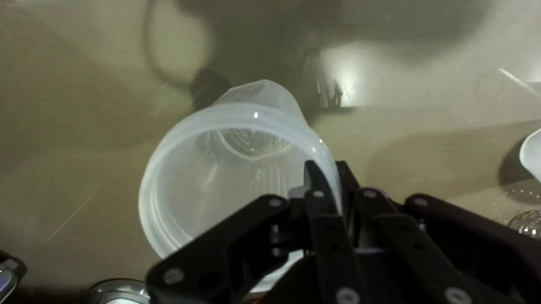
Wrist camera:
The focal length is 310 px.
Find the distance between the point at (x=507, y=173) and the point at (x=262, y=115). (in cm) Digits only.
Answer:
33.5
What's the range from the camera to the point at (x=62, y=85), in cm? Digits only.
Answer:
34.0
Tell me the distance between the camera and the point at (x=262, y=115). (in cm) Digits only.
Answer:
14.6
How much distance separates the camera from the point at (x=453, y=71), in cm? Digits only.
Answer:
29.7
What's the camera depth reading for the point at (x=507, y=173), in cm? Digits only.
Answer:
34.6
From this vantage point, how far off is the point at (x=490, y=67), in cm? Digits only.
Answer:
29.3
What depth does the camera see the point at (x=190, y=172) at, in cm? Digits only.
Answer:
20.3
Checking: how far is the point at (x=190, y=186) from my camera right now, in cm? Digits only.
Answer:
20.1
